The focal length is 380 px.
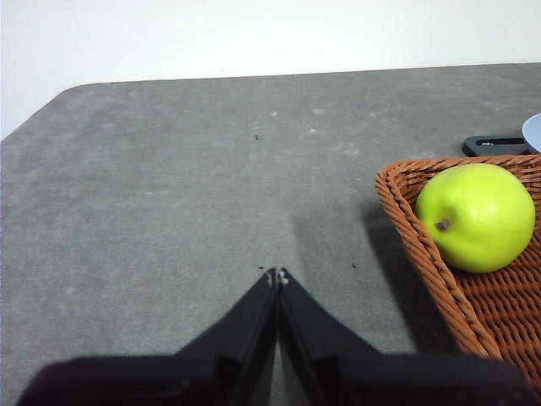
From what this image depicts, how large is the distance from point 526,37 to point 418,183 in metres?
0.646

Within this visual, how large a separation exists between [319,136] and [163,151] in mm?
202

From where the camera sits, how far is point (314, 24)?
2.301ft

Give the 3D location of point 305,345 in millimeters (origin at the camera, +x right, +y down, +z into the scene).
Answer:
(6, 30, 82)

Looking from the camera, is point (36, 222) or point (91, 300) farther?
point (36, 222)

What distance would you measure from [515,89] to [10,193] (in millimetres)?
736

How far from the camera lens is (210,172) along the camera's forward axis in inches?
17.20

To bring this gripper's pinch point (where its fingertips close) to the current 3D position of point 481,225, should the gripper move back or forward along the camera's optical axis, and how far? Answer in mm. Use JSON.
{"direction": "forward", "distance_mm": 100}

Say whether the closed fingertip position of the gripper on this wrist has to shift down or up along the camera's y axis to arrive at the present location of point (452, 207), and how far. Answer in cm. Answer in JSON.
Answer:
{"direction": "up", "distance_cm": 2.4}

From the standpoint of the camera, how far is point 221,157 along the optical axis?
464mm

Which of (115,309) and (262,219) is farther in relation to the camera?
(262,219)

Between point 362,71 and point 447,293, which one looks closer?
point 447,293

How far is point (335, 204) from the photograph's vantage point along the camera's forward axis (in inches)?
14.84

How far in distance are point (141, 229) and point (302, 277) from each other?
15.7cm

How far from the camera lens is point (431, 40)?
73.2 cm

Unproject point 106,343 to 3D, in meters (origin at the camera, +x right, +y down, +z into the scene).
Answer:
(-0.111, 0.091, 0.251)

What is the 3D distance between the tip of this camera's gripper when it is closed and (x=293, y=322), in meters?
0.040

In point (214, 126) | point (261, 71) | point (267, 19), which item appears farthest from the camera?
point (261, 71)

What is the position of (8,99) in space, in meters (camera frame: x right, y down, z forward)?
(-0.509, -0.197, 0.728)

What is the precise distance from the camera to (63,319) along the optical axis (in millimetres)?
268

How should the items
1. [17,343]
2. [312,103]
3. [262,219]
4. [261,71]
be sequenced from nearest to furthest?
[17,343], [262,219], [312,103], [261,71]

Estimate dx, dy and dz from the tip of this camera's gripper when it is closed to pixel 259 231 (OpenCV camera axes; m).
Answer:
(-0.015, -0.002, 0.211)

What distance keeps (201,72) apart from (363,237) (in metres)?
0.532

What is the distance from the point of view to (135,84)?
0.716 meters

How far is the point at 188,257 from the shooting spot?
1.044 ft

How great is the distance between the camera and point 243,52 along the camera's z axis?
0.718 meters

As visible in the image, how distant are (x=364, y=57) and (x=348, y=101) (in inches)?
7.17
